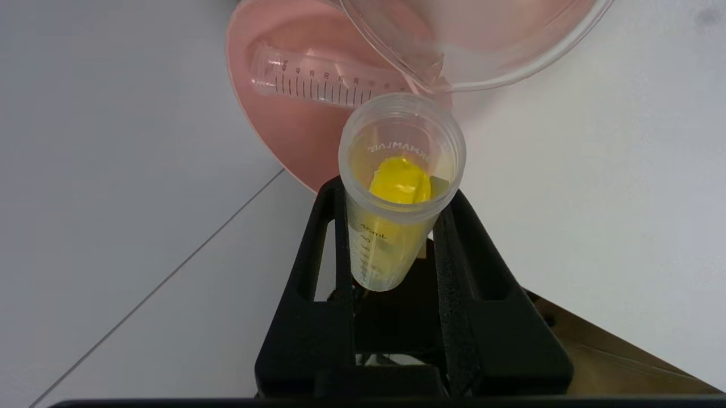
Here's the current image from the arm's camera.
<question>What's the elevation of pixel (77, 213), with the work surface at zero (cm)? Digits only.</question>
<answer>19.0</answer>
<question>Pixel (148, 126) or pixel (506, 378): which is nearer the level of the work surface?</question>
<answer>pixel (148, 126)</answer>
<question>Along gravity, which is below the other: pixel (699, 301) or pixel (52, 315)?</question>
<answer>pixel (699, 301)</answer>
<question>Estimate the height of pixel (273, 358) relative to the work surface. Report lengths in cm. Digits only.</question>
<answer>19.7</answer>
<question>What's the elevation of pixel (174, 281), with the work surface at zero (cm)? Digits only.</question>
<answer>17.5</answer>
